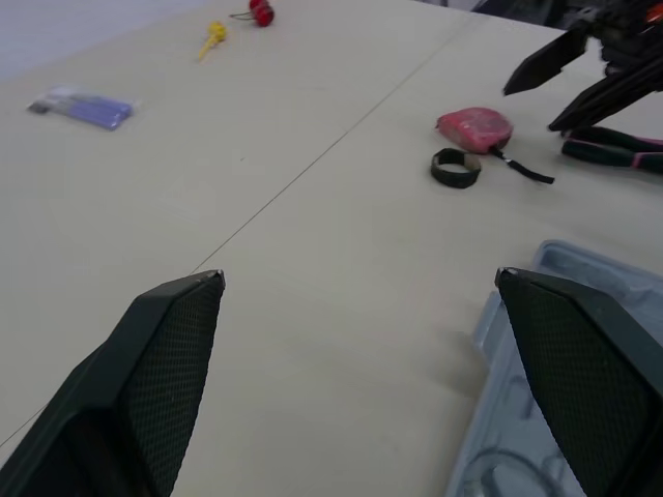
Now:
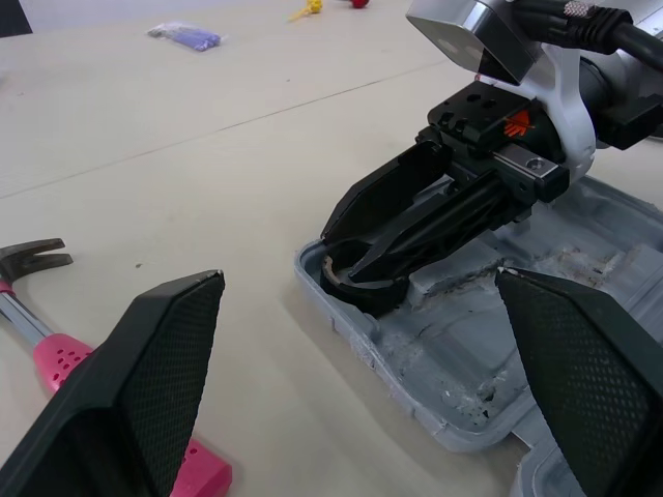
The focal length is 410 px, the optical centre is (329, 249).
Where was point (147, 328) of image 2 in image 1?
on the gripper
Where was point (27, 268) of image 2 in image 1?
out of view
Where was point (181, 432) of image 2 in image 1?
on the gripper
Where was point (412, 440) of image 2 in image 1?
out of view
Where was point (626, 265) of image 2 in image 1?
out of view
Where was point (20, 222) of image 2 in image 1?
out of view
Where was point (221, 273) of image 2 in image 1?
on the gripper
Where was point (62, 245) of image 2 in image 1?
out of view
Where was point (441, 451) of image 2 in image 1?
out of view
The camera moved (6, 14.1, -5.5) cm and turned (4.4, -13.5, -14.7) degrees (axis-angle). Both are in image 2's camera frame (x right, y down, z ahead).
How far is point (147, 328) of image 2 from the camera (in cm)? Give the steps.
Match in image 1: it moves with the camera, so can't triangulate
Depth ≈ 6.6 cm
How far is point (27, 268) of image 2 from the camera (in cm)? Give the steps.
Match in image 1: out of view, so can't triangulate
Depth ≈ 21.0 cm
